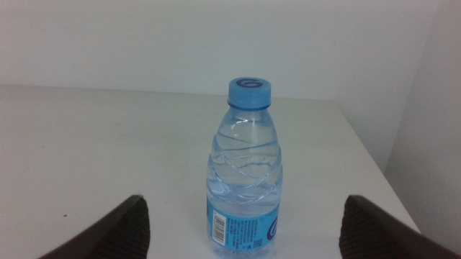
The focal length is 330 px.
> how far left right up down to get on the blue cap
right: 0.6 cm; up: 1.8 cm
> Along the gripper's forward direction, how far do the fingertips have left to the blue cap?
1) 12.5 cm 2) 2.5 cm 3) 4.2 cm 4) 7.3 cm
1)
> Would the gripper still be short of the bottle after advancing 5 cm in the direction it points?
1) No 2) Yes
2)
